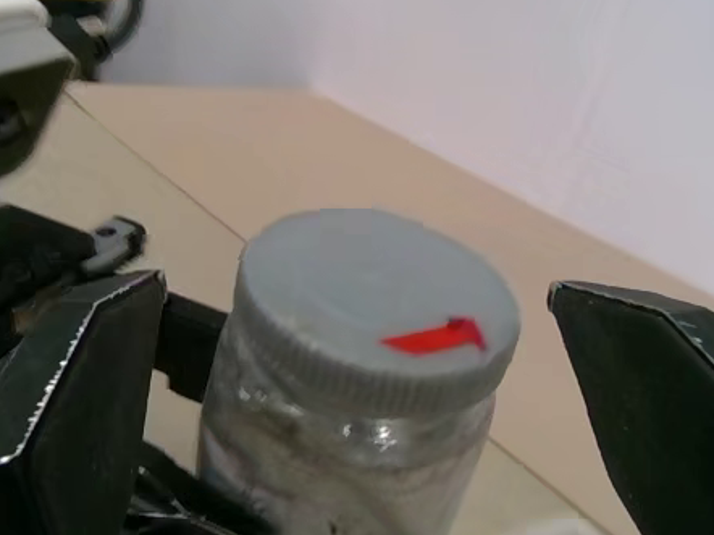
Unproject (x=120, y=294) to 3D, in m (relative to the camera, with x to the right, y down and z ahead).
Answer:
(-0.031, 0.004, 0.082)

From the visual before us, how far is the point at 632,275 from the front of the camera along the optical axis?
0.631 metres

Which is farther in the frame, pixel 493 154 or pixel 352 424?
pixel 493 154

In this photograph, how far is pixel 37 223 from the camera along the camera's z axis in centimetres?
16.0

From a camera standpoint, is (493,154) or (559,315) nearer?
(559,315)

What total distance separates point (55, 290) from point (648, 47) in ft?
2.120

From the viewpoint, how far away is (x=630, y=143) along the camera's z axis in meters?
0.663

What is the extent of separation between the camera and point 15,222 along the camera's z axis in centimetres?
15.6

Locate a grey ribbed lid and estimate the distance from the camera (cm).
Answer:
(367,291), 10.4 cm

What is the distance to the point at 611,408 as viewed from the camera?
0.089 meters

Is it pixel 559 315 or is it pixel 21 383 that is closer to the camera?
pixel 21 383

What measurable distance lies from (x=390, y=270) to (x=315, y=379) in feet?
0.082

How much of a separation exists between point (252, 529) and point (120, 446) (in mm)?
47

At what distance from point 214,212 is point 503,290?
40.5 cm

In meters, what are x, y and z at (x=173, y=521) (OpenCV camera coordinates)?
(-0.036, 0.050, 0.125)

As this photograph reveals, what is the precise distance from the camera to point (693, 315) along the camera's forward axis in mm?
79

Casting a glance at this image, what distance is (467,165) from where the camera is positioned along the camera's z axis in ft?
2.553

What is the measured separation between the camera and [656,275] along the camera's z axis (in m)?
0.648
